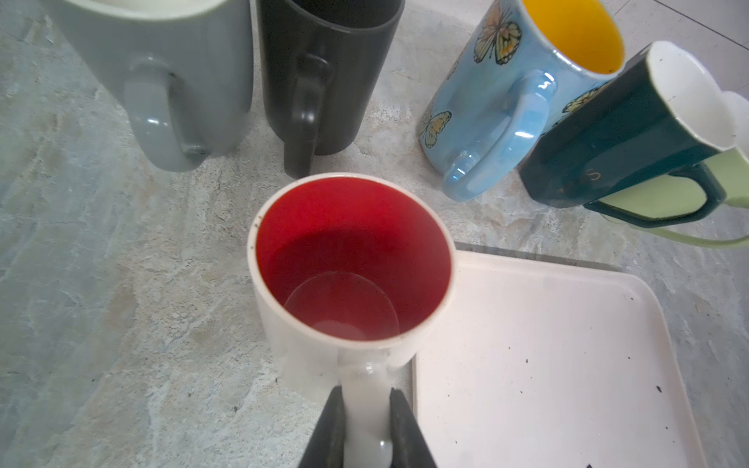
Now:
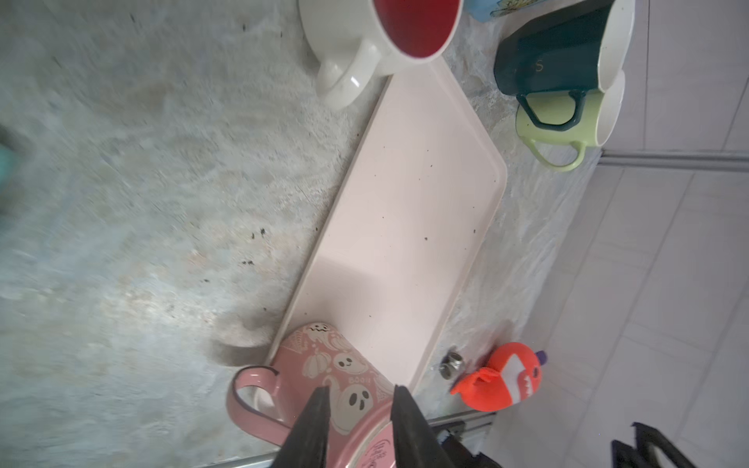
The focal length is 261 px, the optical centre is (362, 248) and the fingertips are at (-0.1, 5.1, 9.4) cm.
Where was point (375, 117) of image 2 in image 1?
[417, 383]
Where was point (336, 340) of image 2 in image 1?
out of view
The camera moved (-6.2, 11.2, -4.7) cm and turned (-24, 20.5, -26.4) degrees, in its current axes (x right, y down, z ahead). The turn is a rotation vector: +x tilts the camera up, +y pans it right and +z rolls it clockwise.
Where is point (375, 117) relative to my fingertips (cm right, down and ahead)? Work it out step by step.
In image 1: (417, 383)
Lens distortion: small, but non-square pixels can throw off triangulation
Estimated depth ≈ 24.0 cm
Right of the camera ≈ 1.2 cm
Down from the camera ≈ -11.3 cm
From the fingertips = (right, down, depth) − fingertips = (1.2, -11.3, 24.0) − (-0.1, 5.1, 9.4) = (1.3, -16.4, 14.6) cm
If I closed now, would that point be between the fingertips? no
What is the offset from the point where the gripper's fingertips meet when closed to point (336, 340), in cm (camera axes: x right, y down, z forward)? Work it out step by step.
In image 1: out of view, so can't triangulate
Estimated depth ≈ 24.8 cm
Right of the camera ≈ -2.4 cm
Down from the camera ≈ 8.1 cm
From the fingertips = (right, down, depth) − fingertips = (-2.4, 8.1, 24.8) − (-0.1, 5.1, 9.4) = (-2.3, 3.0, 15.4) cm
If I closed now, would that point be between the fingertips? no
